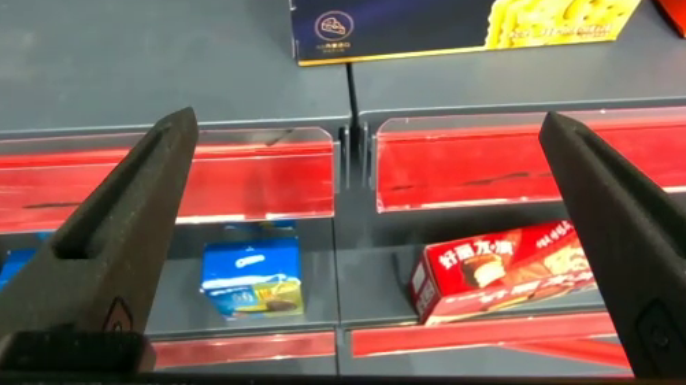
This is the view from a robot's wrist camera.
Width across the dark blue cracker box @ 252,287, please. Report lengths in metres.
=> 0.094 metres
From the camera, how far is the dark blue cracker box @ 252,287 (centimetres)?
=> 43.8 centimetres
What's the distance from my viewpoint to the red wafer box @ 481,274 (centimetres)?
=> 43.9 centimetres
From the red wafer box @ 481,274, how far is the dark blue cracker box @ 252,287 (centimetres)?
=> 22.7 centimetres
